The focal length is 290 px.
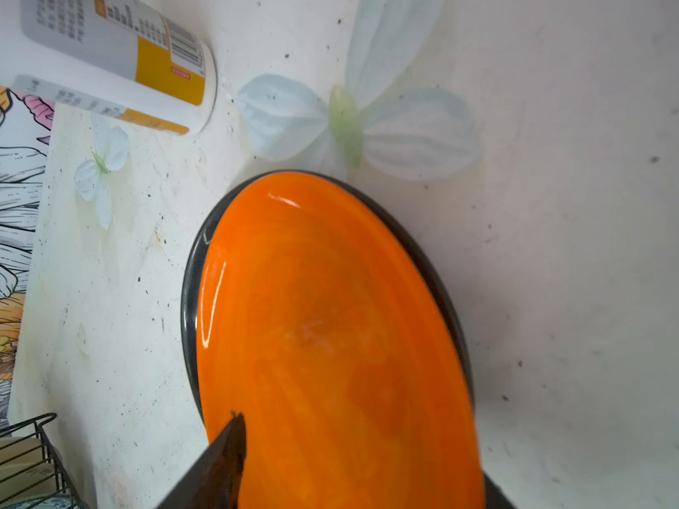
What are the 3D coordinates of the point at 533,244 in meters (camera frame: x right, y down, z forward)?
(0.058, -0.003, 0.087)

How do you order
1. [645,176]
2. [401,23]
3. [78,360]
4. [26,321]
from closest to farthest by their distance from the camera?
[645,176], [401,23], [78,360], [26,321]

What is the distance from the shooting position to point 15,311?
433mm

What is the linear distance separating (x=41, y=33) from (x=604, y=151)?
18.1 cm

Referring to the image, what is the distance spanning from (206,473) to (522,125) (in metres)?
0.12

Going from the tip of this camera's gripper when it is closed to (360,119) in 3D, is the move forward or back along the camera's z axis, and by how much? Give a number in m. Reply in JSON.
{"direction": "forward", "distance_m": 0.023}

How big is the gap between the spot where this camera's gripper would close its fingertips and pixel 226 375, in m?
0.08

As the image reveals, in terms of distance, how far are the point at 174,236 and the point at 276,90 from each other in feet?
0.38

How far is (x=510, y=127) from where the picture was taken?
0.292 ft

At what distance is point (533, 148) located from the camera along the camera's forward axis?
0.283 feet

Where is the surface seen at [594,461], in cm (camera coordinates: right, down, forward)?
(7.4, 5.7, 8.2)

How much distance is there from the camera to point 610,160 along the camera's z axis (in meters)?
0.08

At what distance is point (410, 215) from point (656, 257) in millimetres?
65

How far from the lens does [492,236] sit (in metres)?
0.09

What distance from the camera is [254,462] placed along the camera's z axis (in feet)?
0.44

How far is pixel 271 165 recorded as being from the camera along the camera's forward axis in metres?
0.14

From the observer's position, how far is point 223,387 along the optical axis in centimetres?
14.7

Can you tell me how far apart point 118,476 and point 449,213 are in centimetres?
39.6

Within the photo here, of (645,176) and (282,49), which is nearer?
(645,176)

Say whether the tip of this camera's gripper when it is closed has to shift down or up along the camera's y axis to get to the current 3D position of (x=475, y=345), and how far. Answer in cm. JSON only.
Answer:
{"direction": "up", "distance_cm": 2.6}

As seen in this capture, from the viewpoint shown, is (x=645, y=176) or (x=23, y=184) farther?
(x=23, y=184)

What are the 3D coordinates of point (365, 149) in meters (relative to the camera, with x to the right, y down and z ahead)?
(0.010, -0.038, 0.114)

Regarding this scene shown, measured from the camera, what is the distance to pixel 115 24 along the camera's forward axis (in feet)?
0.38

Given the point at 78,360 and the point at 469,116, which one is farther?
the point at 78,360

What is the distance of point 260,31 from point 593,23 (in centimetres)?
12.6

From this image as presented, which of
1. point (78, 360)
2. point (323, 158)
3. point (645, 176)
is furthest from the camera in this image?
point (78, 360)

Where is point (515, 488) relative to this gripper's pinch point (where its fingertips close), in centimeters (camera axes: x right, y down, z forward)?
(6.2, 1.8, 0.1)
